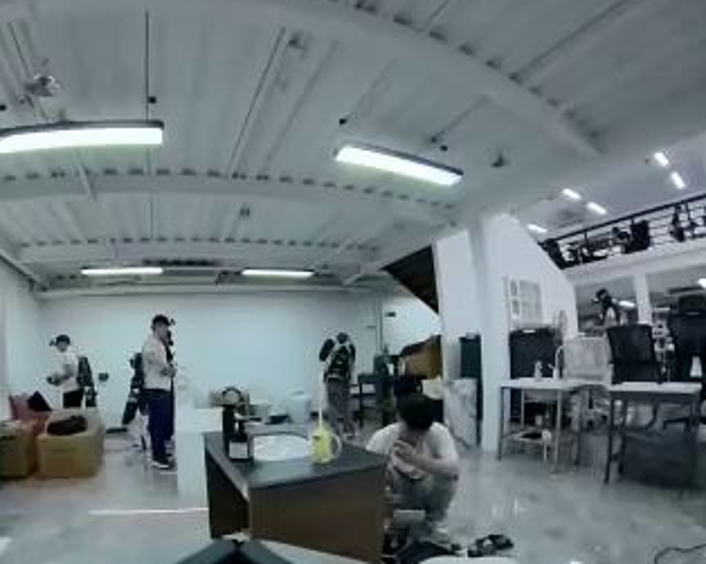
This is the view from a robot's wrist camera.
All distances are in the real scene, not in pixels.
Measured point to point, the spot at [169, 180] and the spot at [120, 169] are 0.5 m apart.
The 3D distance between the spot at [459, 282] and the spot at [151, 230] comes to 4.2 m.
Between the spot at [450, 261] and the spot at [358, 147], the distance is 2.9 m.
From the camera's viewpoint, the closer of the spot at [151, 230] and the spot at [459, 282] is the spot at [151, 230].
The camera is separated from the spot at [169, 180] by 2.9 m.
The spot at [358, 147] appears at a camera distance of 2.6 m.
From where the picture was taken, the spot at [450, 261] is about 5.0 m away.
